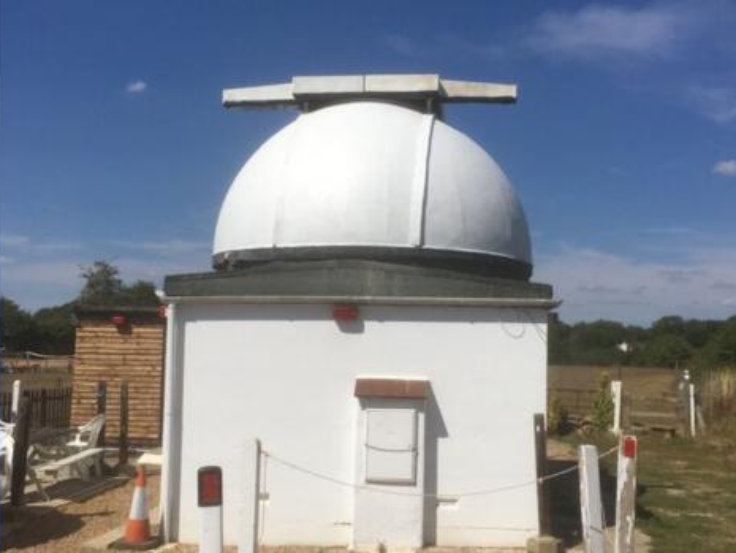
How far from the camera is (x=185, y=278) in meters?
8.94

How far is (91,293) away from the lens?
56685 mm

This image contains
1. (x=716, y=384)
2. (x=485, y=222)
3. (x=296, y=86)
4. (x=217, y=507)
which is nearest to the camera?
(x=217, y=507)

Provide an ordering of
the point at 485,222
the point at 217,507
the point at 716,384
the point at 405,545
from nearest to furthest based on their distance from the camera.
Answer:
1. the point at 217,507
2. the point at 405,545
3. the point at 485,222
4. the point at 716,384

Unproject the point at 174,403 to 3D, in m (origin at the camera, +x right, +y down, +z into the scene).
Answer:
(-2.08, 1.36, 8.76)

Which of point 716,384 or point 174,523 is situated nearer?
point 174,523

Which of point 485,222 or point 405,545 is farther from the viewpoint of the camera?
point 485,222

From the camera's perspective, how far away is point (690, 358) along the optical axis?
37.5 m

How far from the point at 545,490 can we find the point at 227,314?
3.87 meters

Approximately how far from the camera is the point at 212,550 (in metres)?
4.79

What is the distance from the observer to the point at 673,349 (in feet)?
131

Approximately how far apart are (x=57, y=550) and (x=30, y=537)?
0.76m

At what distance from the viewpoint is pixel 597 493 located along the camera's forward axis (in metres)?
6.06

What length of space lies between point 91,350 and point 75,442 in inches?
117

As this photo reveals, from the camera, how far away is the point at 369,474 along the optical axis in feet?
27.3

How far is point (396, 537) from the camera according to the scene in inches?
323

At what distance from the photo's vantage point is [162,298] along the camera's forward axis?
9.10m

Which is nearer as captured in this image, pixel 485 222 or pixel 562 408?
pixel 485 222

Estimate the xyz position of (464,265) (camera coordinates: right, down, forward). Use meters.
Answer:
(1.27, -0.15, 10.61)

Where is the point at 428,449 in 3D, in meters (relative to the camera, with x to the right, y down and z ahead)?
(0.64, 1.82, 8.50)

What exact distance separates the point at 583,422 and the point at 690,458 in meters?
5.30

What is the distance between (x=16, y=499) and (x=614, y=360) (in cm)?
3565

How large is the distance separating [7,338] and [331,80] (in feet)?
101
